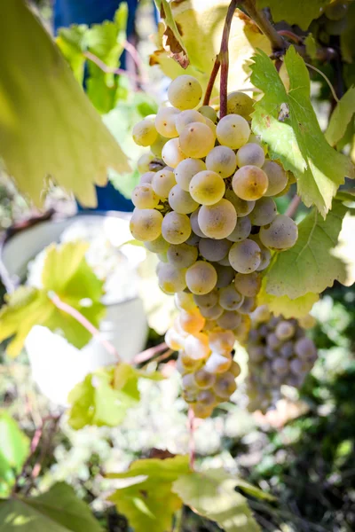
Question: I need the width of the ripe grape at pixel (249,183).
Answer: About 1.4 cm.

Question: the green grape at pixel (217,219) how wide
Answer: I'd put it at 1.5 cm.

Question: Could you tell me whether the grape bunch at pixel (208,230) would fit into a gap 20 cm wide? Reply YES or NO.
Answer: YES

Question: real length of the grape bunch at pixel (208,230)?
Answer: About 14.3 cm.

Question: Can you tell me whether the grape bunch at pixel (208,230) or the green leaf at pixel (309,257) is closer to the camera?
Answer: The grape bunch, I think.

Question: For this image, determine the depth of the ripe grape at pixel (249,183).
Answer: Somewhere near 25.0 cm.

